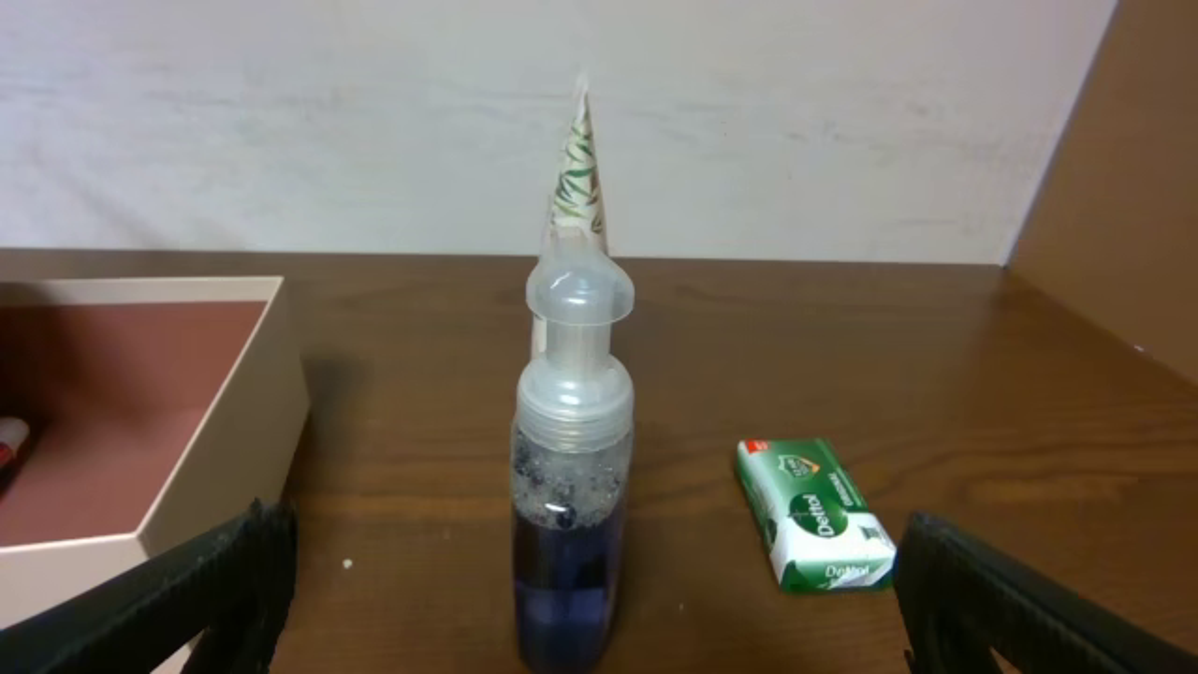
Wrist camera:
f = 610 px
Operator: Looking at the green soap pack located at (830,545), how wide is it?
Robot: About 5.5 centimetres.
